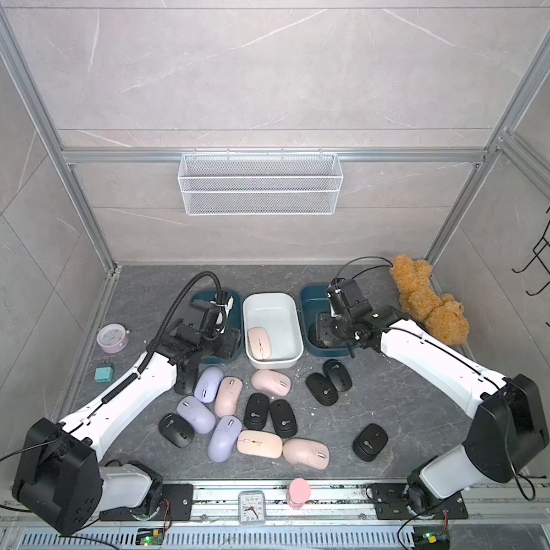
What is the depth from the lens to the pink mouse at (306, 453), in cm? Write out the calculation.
Edge pixels: (283, 446), (328, 460)
Real size ≈ 11.0 cm
Size in pixels = √((328 - 283)² + (460 - 446)²) = 47 px
Focal length ≈ 330 px
Distance from the camera = focal length · real size / size in pixels = 330 · 11.0 / 47 = 77.2 cm
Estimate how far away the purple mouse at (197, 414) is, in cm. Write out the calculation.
Edge pixels: (183, 397), (211, 432)
Real size ≈ 11.4 cm
Size in pixels = √((211 - 183)² + (432 - 397)²) = 45 px
Distance from the camera = focal length · real size / size in pixels = 330 · 11.4 / 45 = 83.6 cm
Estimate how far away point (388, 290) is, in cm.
116.6
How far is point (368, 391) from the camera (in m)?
0.926
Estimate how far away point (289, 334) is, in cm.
103.7
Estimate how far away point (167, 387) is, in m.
0.568
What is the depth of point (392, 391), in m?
0.928
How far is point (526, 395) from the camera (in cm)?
44.2
